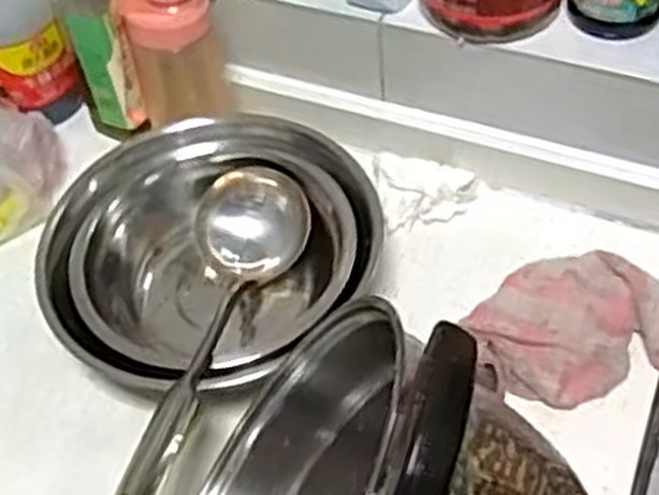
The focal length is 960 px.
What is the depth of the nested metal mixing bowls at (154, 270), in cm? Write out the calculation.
Opposite edges: (35, 253), (381, 253)
True size ≈ 25.9 cm
Apparent size = 381 − 35 = 346 px
Depth = focal length × true size / apparent size = 960 × 25.9 / 346 = 71.9 cm
